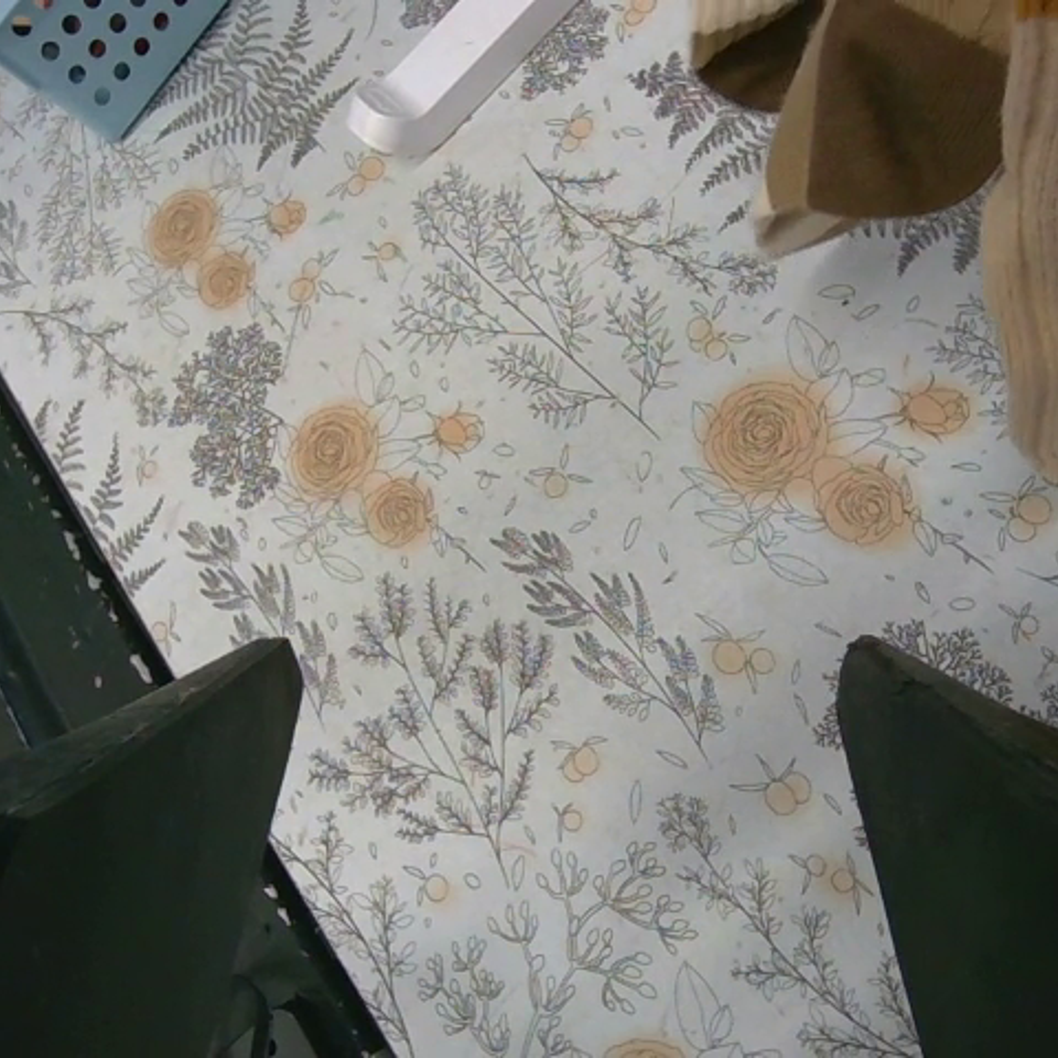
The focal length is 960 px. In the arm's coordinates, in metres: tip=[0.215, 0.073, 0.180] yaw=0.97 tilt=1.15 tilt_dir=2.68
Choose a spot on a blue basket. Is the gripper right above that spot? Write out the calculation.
Blue basket: at (95, 54)
Spot straight below the gripper: (734, 724)
Error right in the picture: about -0.267 m
Error up in the picture: about 0.304 m
Picture right, in the arm's axes = (cos(yaw), sin(yaw)) = (cos(0.97), sin(0.97)) = (0.565, 0.825)
Picture up, in the arm's axes = (-sin(yaw), cos(yaw)) = (-0.825, 0.565)
Move = error right * picture right + error up * picture up = -0.267 * (0.565, 0.825) + 0.304 * (-0.825, 0.565) = (-0.402, -0.049) m
Target = tip + move = (0.215, 0.073) + (-0.402, -0.049) = (-0.187, 0.024) m
Length of the move = sqrt((-0.402)^2 + (-0.049)^2) = 0.405 m
Lined up (within 0.02 m)? 0.405 >= 0.02, so no
